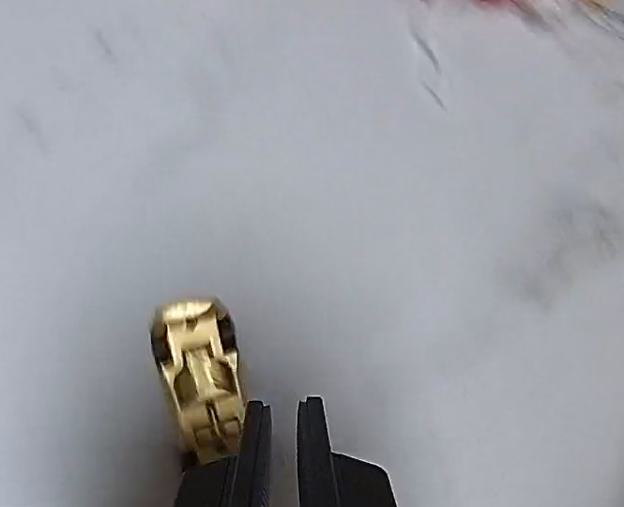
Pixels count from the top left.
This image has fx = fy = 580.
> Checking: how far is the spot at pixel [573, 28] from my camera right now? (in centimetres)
40 centimetres, roughly.
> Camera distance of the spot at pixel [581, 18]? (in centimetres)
The camera is 42 centimetres from the spot at pixel [581, 18].
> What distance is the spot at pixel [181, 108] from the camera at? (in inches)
That's 10 inches.
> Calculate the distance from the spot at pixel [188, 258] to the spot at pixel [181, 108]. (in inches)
About 3 inches apart.
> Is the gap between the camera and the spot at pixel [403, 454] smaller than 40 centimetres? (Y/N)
Y
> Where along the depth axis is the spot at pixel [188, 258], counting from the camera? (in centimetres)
Its depth is about 22 centimetres.
